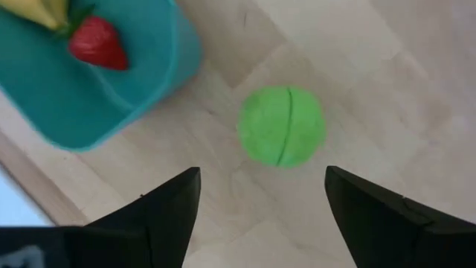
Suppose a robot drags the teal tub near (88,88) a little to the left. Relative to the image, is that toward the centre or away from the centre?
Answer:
away from the centre
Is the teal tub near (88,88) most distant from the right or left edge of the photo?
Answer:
right
